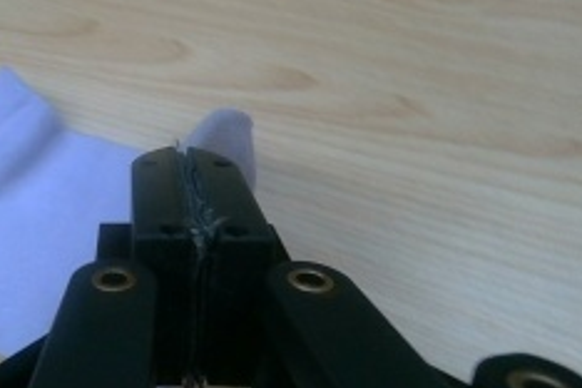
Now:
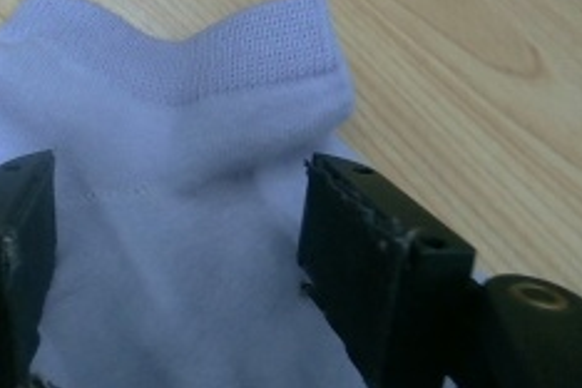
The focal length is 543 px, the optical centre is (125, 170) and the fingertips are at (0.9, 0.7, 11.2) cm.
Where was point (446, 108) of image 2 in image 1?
[136, 97]
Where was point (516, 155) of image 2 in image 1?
[185, 100]
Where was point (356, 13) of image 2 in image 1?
[70, 77]
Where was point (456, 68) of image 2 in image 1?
[134, 74]
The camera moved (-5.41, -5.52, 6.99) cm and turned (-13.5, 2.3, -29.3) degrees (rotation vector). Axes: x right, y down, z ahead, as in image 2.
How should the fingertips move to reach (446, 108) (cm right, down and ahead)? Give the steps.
In image 1: (136, 97)
Lens distortion: small
With the camera's turn undone = (136, 97) rotated by (13.5, -2.3, 29.3) degrees = (185, -24)
Shift in x = 185 - 446 = -261 px
Pixels from centre = 185 - 125 = 60 px
Depth = (focal length * move right - pixels from centre * move ahead) / shift = (543 * (-5.41) - 60 * 6.99) / (-261) = (-2937.63 - 419.4) / (-261) = -3357.03 / (-261) = 12.9 cm
Right of the camera = (x - centre x) * depth / focal length = (446 - 125) * 12.9 / 543 = 7.6 cm
Down from the camera = (y - centre y) * depth / focal length = (108 - 170) * 12.9 / 543 = -1.5 cm
Offset = (right, down, depth) - fingertips = (7.6, -1.5, 12.9) - (0.9, 0.7, 11.2) = (6.7, -2.2, 1.7) cm
Between the fingers? no
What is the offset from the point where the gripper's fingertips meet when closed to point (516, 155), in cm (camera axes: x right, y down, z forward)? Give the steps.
In image 1: (185, 100)
Lens distortion: small
With the camera's turn undone = (185, 100) rotated by (13.5, -2.3, 29.3) degrees = (227, 6)
Shift in x = 227 - 516 = -289 px
Pixels from centre = 227 - 125 = 102 px
Depth = (focal length * move right - pixels from centre * move ahead) / shift = (543 * (-5.41) - 102 * 6.99) / (-289) = (-2937.63 - 712.98) / (-289) = -3650.61 / (-289) = 12.6 cm
Right of the camera = (x - centre x) * depth / focal length = (516 - 125) * 12.6 / 543 = 9.1 cm
Down from the camera = (y - centre y) * depth / focal length = (155 - 170) * 12.6 / 543 = -0.3 cm
Offset = (right, down, depth) - fingertips = (9.1, -0.3, 12.6) - (0.9, 0.7, 11.2) = (8.2, -1.0, 1.4) cm
Between the fingers? no
